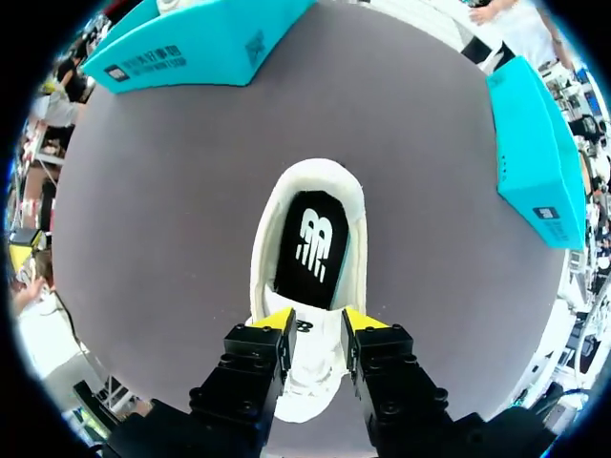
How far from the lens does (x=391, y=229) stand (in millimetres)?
219

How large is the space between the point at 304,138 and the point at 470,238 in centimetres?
26.1

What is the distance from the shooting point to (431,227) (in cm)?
22.4

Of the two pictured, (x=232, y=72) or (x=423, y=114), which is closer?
(x=232, y=72)

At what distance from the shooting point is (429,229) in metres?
0.22

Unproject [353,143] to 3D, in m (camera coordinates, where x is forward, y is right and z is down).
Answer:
(0.211, 0.039, -0.104)

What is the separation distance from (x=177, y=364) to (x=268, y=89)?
1.351 feet

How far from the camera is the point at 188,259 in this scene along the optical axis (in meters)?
0.20

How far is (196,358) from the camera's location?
0.20 meters

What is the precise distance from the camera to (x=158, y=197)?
19.2cm

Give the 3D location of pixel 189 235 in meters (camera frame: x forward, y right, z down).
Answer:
(0.199, -0.151, 0.000)

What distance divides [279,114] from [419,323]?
12.57 inches

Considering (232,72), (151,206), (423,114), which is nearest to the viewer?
(232,72)

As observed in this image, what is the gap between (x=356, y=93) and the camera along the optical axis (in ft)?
0.68

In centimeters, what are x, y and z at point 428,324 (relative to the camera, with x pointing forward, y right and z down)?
(23.1, 15.1, 12.6)

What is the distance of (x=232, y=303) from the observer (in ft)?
0.68

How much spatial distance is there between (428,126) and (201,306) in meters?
0.38

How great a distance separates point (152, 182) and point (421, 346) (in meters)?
0.44

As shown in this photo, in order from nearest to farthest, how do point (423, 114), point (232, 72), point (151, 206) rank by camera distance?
point (232, 72) → point (151, 206) → point (423, 114)

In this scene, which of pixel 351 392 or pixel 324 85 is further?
pixel 351 392

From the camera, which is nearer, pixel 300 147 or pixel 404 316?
pixel 300 147

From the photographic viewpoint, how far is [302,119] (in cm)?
20.4

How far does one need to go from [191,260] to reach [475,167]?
1.360ft
